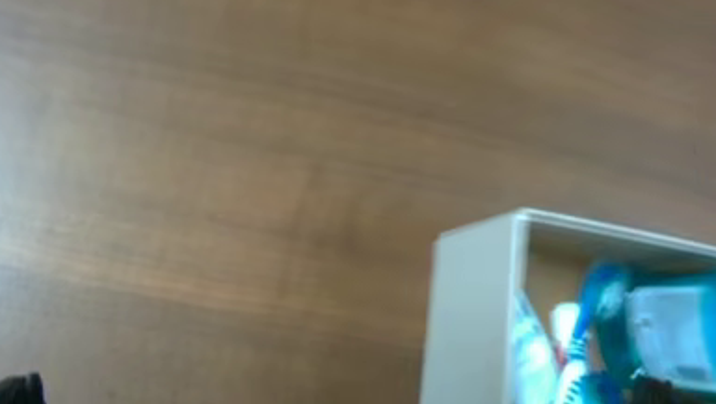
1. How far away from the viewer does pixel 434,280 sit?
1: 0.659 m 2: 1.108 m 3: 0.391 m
3: 0.391 m
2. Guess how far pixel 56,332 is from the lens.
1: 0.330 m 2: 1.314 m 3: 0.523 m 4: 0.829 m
1: 0.330 m
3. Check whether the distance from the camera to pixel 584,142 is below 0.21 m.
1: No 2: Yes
1: No
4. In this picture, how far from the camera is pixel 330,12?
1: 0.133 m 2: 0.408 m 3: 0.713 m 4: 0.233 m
2: 0.408 m
